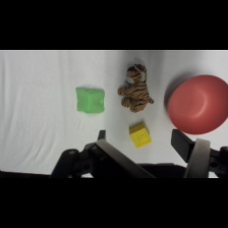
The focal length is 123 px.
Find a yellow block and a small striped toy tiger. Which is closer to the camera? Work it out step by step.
Yellow block: at (140, 135), depth ≈ 39.6 cm
Small striped toy tiger: at (135, 91), depth ≈ 35.1 cm
Depths: 35.1 < 39.6
Answer: small striped toy tiger
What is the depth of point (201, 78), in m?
0.347
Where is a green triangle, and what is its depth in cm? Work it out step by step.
Location: (90, 100)
Edge pixels: (76, 100), (103, 100)
Apparent size = 103 − 76 = 27 px
True size ≈ 9.2 cm
Depth = focal length × true size ÷ apparent size = 123 × 9.2 ÷ 27 = 41.9 cm
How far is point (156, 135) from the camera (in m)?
0.445
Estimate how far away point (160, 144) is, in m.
0.453
